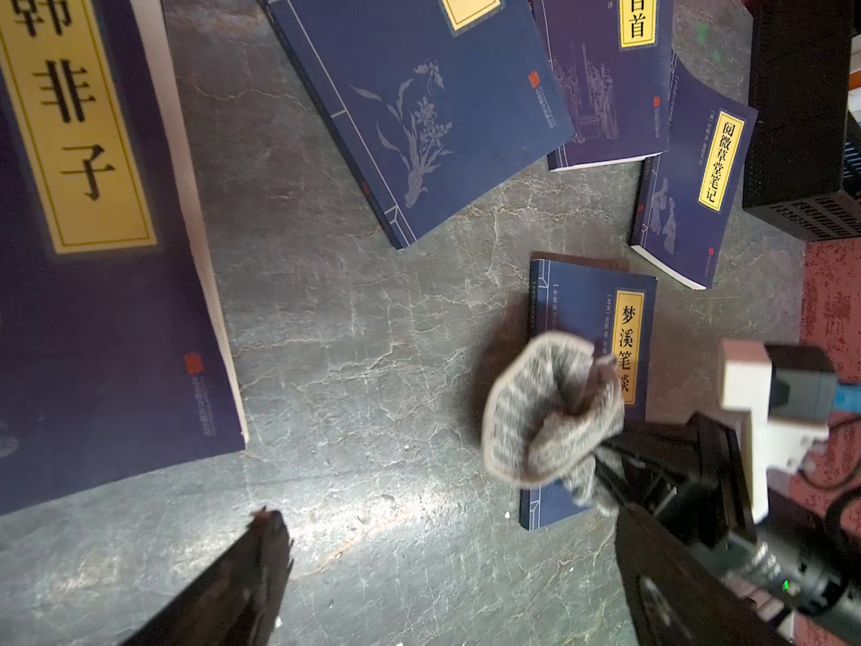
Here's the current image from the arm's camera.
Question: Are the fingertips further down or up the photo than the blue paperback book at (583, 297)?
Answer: Down.

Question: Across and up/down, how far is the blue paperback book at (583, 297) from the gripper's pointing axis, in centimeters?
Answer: 10 centimetres to the right / 3 centimetres down.

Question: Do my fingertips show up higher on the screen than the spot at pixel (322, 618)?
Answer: Yes.

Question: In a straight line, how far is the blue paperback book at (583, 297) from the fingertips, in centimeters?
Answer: Around 23 centimetres.

